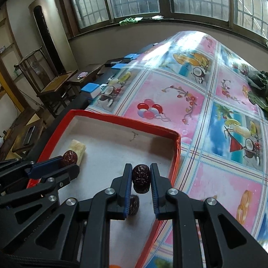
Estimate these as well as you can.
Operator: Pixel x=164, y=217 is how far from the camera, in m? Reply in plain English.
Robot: Its depth is about 0.064 metres.
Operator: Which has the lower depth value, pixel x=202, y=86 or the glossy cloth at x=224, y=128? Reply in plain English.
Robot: the glossy cloth at x=224, y=128
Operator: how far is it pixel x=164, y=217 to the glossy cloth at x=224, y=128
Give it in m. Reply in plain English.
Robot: roughly 0.199 metres
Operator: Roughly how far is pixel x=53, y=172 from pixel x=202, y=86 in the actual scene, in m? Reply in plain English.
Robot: About 0.302 metres.
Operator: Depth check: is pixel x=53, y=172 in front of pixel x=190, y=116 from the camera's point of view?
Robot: yes
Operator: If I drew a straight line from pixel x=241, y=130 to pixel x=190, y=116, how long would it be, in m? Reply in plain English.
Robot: It's about 0.108 metres.
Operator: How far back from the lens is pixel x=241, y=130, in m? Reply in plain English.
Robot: Looks like 0.175 metres.
